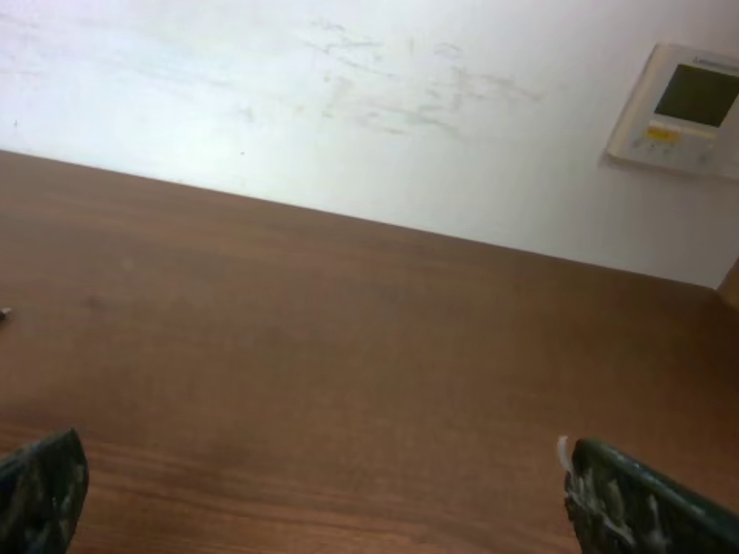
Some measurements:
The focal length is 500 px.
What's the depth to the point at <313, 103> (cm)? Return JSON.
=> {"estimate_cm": 55.6}
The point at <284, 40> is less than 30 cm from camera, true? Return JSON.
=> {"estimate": false}
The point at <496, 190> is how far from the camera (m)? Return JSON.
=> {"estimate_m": 0.620}
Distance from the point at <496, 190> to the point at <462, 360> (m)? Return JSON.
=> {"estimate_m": 0.276}
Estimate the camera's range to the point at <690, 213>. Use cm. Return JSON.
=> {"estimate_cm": 65.0}
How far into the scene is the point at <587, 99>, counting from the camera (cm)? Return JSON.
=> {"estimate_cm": 57.3}
